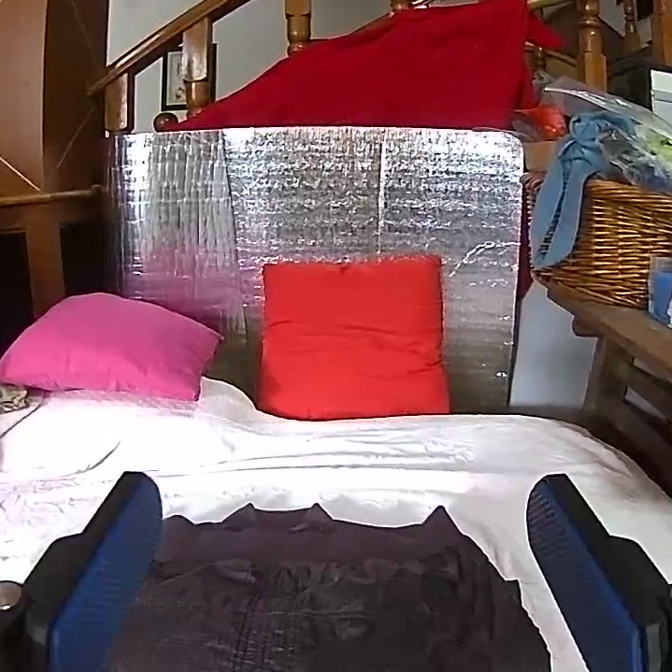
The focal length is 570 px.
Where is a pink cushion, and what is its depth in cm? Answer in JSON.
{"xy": [106, 345], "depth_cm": 92.2}
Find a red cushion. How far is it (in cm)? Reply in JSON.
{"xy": [353, 340], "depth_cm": 120.3}
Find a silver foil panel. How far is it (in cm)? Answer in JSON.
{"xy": [311, 205], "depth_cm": 129.8}
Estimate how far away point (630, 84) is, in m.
1.298
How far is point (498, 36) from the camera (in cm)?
118.5
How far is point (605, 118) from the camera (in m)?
0.843
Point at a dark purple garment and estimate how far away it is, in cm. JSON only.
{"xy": [321, 625], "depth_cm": 48.5}
